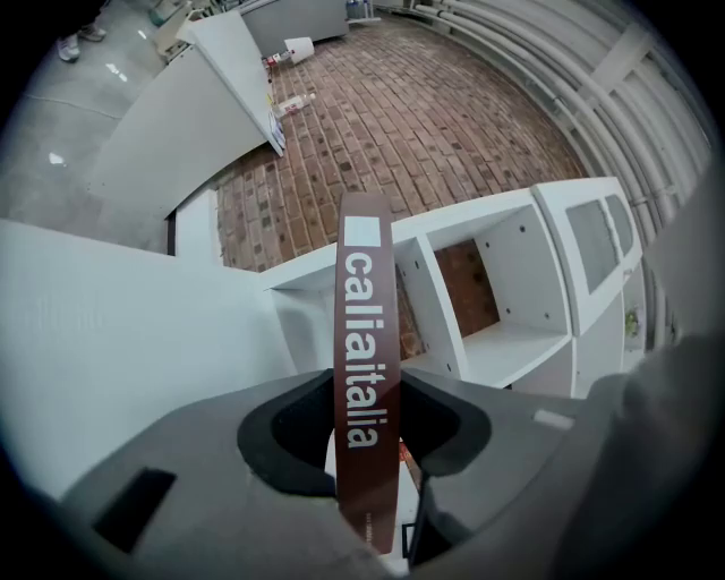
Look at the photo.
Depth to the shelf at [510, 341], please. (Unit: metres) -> 0.291 m
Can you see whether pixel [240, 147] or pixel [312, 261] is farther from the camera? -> pixel [240, 147]
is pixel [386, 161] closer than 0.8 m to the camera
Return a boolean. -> true
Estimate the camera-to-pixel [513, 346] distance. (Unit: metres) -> 0.268 m
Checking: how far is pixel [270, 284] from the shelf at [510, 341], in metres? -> 0.476 m
